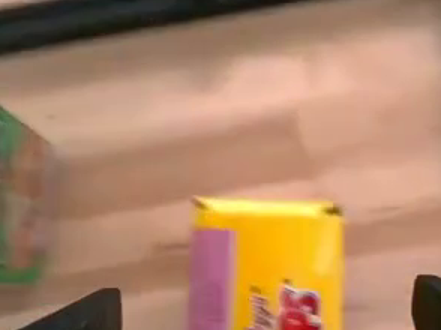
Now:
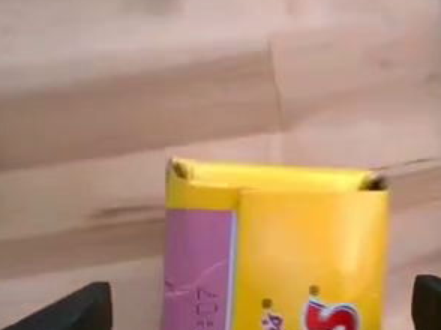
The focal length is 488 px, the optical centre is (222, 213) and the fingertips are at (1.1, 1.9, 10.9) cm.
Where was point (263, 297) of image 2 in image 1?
[250, 285]
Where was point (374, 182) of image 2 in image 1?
[333, 207]
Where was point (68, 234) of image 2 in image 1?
[136, 264]
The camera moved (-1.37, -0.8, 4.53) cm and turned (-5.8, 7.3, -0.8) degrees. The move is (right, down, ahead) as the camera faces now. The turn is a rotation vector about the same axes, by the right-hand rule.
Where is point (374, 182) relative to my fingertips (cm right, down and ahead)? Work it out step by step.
Match in image 1: (333, 207)
Lens distortion: small
Without the rotation = (333, 207) rotated by (5.8, -7.3, 0.8) degrees = (270, 159)
Disparity in x = 270 − 374 = -104 px
Pixels from centre = 270 − 222 = 48 px
Depth = (focal length × move right − pixels from centre × move ahead) / disparity = (488 × (-1.37) − 48 × 4.53) / (-104) = (-668.56 − 217.44) / (-104) = -886 / (-104) = 8.5 cm
Right of the camera = (x − centre x) × depth / focal length = (374 − 222) × 8.5 / 488 = 2.6 cm
Down from the camera = (y − centre y) × depth / focal length = (182 − 213) × 8.5 / 488 = -0.5 cm
Offset = (right, down, depth) − fingertips = (2.6, -0.5, 8.5) − (1.1, 1.9, 10.9) = (1.5, -2.4, -2.4) cm
If I closed now, would that point be between the fingertips? no
